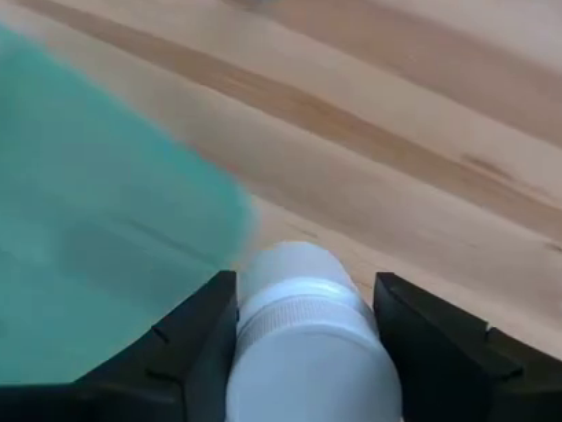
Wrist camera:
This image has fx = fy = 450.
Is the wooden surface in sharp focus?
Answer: No, the wooden surface looks blurry.
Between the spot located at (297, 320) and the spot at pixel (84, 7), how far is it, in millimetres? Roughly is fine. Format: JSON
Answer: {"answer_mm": 235}
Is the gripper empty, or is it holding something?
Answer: It is holding something between its two jaws.
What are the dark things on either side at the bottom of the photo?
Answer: The gripper's black jaws
